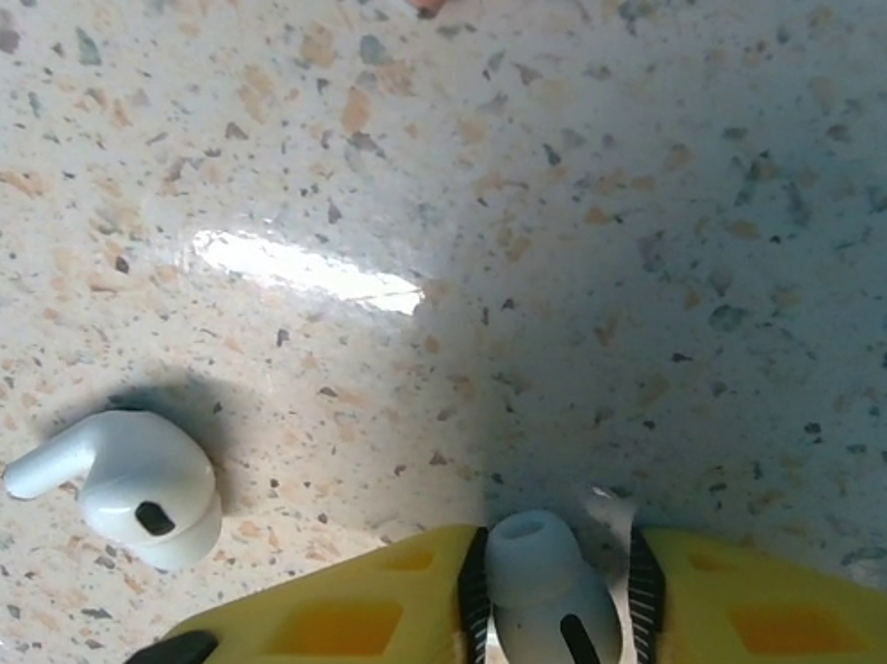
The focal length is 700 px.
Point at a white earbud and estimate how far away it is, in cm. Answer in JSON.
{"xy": [147, 497], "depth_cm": 8.5}
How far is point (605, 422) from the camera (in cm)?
8.3
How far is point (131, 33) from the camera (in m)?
0.07
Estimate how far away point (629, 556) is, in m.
0.09
